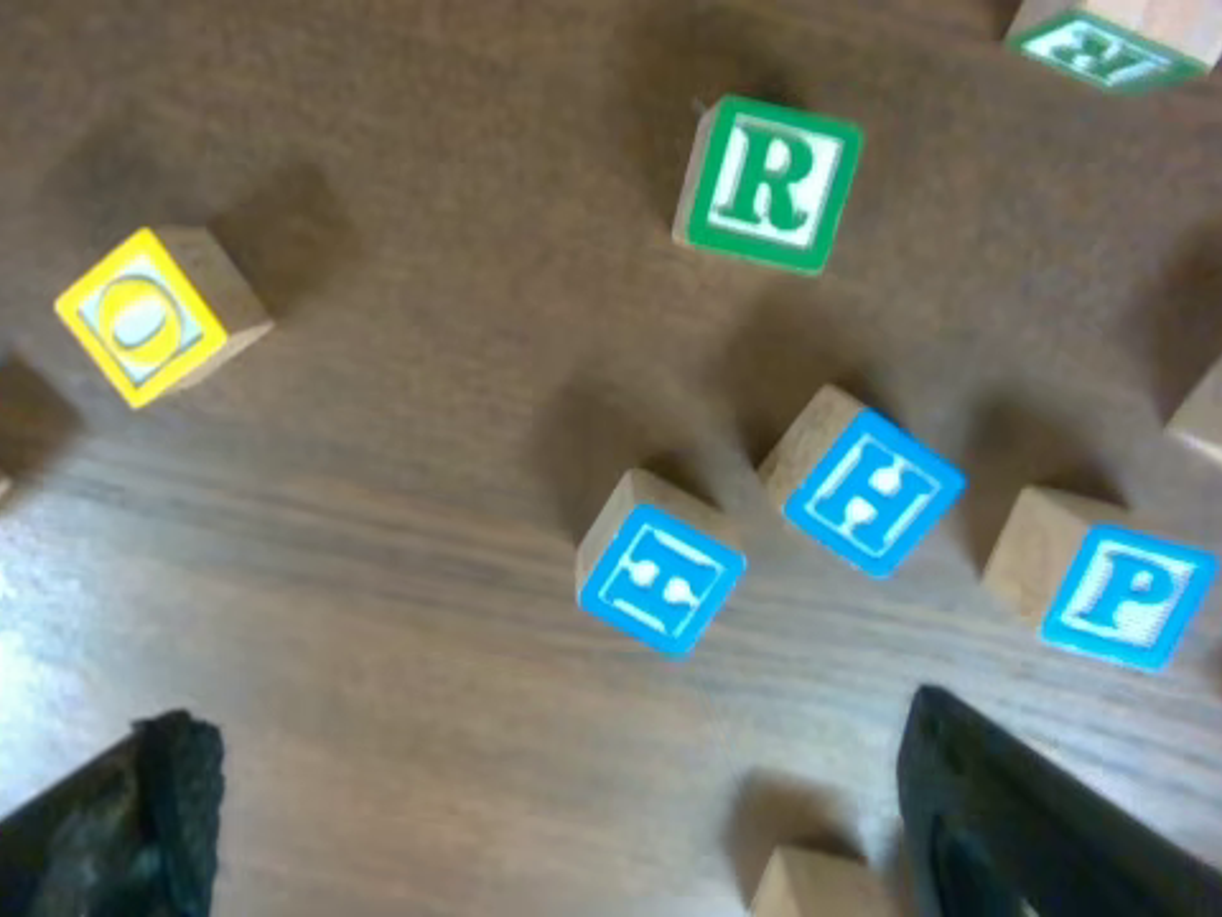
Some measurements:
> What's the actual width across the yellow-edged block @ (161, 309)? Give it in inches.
1.6 in.
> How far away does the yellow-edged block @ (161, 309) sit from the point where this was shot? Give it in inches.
7.3 in.
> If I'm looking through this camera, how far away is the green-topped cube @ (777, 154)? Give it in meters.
0.168 m.
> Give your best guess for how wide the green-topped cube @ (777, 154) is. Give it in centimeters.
3.2 cm.
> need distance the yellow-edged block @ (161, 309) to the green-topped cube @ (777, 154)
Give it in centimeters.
13.8 cm.
